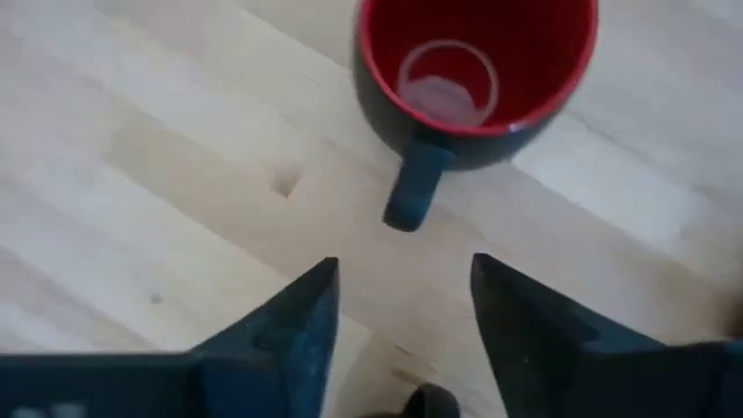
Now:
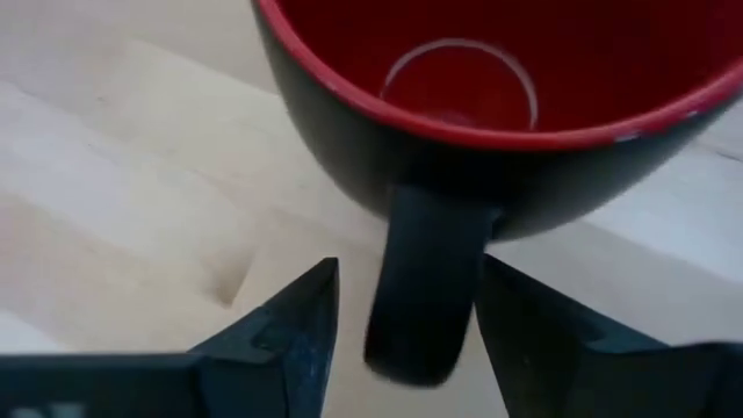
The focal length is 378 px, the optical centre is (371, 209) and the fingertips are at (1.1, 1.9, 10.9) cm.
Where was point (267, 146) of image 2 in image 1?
[320, 95]
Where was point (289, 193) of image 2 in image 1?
[334, 129]
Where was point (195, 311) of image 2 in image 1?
[263, 198]
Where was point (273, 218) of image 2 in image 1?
[320, 145]
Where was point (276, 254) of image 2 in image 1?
[321, 168]
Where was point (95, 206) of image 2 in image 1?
[196, 122]
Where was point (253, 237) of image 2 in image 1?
[306, 155]
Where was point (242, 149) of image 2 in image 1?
[302, 95]
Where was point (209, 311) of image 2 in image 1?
[273, 199]
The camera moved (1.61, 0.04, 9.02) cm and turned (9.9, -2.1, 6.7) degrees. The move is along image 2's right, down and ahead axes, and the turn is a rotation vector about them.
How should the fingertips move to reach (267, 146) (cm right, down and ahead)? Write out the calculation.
Match in image 1: (320, 95)
Lens distortion: small
Without the rotation = (320, 95) rotated by (-9.9, 2.1, -6.7) degrees = (327, 169)
Shift in x = 327 - 267 = 60 px
Pixels from centre = 327 - 371 = -44 px
Depth = (focal length * move right - pixels from centre * move ahead) / shift = (378 * 1.61 - (-44) * 9.02) / 60 = (608.58 - (-396.88)) / 60 = 1005.46 / 60 = 16.8 cm
Right of the camera = (x - centre x) * depth / focal length = (267 - 371) * 16.8 / 378 = -4.6 cm
Down from the camera = (y - centre y) * depth / focal length = (146 - 209) * 16.8 / 378 = -2.8 cm
From the fingertips = (right, down, depth) - fingertips = (-4.6, -2.8, 16.8) - (1.1, 1.9, 10.9) = (-5.7, -4.7, 5.9) cm
Would closing now pinch that exact spot? no
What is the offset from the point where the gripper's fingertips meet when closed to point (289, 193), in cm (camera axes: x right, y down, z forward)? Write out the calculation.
Match in image 1: (334, 129)
Lens distortion: small
Without the rotation = (334, 129) rotated by (-9.9, 2.1, -6.7) degrees = (343, 199)
Shift in x = 343 - 289 = 54 px
Pixels from centre = 343 - 371 = -28 px
Depth = (focal length * move right - pixels from centre * move ahead) / shift = (378 * 1.61 - (-28) * 9.02) / 54 = (608.58 - (-252.56)) / 54 = 861.14 / 54 = 15.9 cm
Right of the camera = (x - centre x) * depth / focal length = (289 - 371) * 15.9 / 378 = -3.4 cm
Down from the camera = (y - centre y) * depth / focal length = (193 - 209) * 15.9 / 378 = -0.7 cm
From the fingertips = (right, down, depth) - fingertips = (-3.4, -0.7, 15.9) - (1.1, 1.9, 10.9) = (-4.5, -2.6, 5.0) cm
Would closing now pinch that exact spot? no
